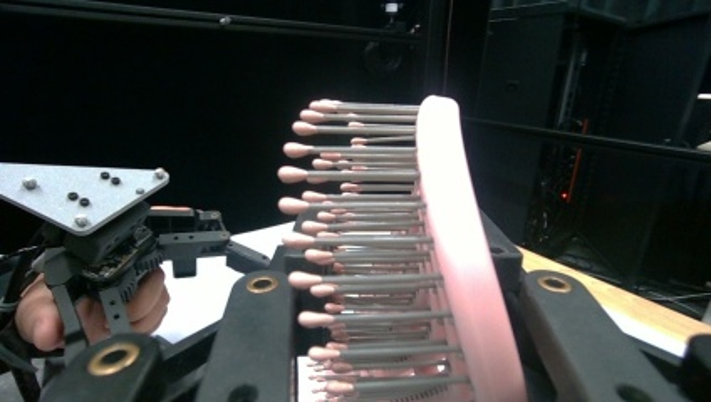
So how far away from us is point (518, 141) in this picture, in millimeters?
The depth is 1440 mm.
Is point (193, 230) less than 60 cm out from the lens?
Yes
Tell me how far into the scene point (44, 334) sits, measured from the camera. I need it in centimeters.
The camera is 21.1 cm from point (44, 334).
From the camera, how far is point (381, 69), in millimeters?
1391 mm, roughly.
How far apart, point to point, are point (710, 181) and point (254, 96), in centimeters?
It's about 158.4 cm.
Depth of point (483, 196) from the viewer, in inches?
60.8 in, roughly.
